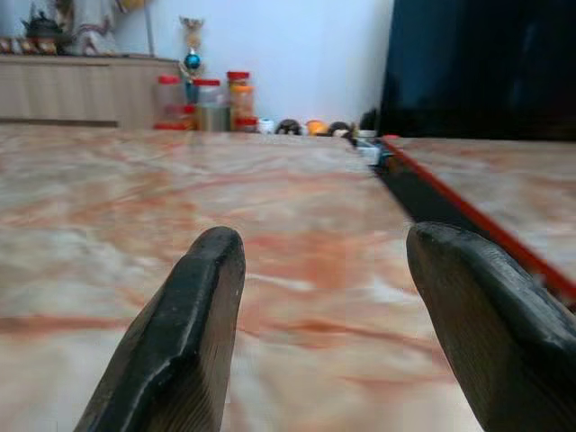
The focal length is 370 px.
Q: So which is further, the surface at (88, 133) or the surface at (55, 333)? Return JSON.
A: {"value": "surface at (88, 133)"}
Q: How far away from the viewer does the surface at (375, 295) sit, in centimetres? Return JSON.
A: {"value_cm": 27.2}
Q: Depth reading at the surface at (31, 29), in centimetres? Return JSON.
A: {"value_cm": 108.7}
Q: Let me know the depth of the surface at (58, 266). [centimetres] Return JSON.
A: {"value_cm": 29.9}
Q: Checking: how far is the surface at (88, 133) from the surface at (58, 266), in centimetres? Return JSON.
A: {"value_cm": 65.5}
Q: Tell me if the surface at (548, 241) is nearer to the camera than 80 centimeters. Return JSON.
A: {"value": true}
